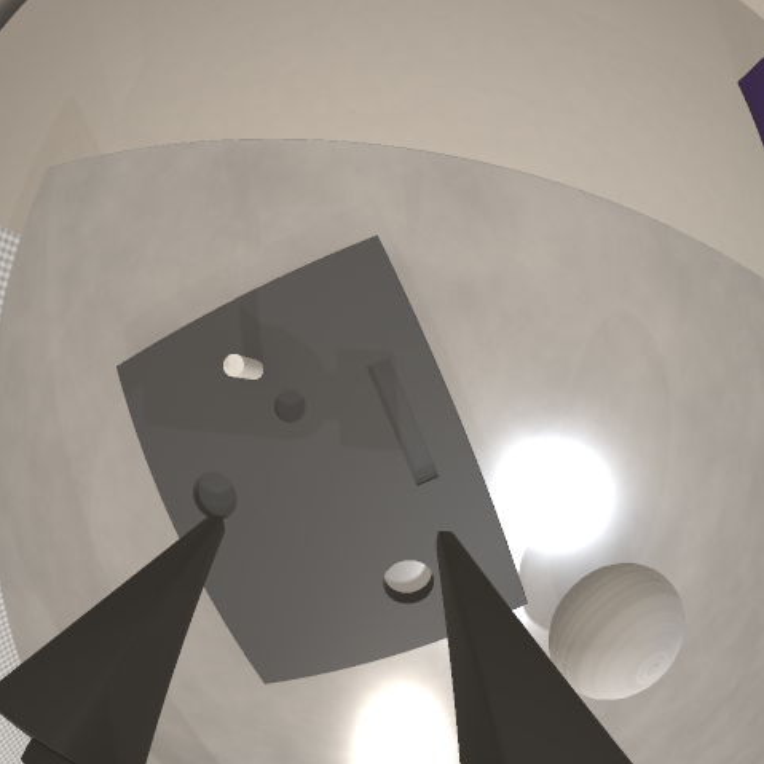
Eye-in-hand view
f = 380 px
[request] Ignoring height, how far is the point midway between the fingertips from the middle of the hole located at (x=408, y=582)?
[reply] 1.8 inches
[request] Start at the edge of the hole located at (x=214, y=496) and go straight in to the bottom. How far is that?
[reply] 0.2 inches
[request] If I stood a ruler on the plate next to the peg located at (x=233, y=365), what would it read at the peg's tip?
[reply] 0.9 inches
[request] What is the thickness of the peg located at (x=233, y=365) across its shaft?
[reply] 0.3 inches
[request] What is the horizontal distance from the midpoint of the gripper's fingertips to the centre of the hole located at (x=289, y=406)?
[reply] 1.6 inches
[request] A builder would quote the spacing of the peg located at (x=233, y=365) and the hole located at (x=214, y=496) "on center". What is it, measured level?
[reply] 2.2 inches
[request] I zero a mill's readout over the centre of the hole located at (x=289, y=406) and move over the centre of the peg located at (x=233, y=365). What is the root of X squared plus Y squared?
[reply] 0.8 inches
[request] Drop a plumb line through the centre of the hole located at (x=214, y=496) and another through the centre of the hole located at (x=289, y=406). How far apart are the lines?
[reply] 2.0 inches
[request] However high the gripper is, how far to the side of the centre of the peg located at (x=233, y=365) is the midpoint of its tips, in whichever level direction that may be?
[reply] 2.4 inches
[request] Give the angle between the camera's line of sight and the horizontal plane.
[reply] 87 degrees
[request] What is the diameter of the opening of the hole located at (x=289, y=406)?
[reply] 0.5 inches
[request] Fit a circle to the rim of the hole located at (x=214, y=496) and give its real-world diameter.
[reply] 0.8 inches
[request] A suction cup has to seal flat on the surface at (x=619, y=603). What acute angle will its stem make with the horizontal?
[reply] 25 degrees
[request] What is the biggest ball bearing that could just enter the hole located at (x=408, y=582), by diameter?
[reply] 0.8 inches
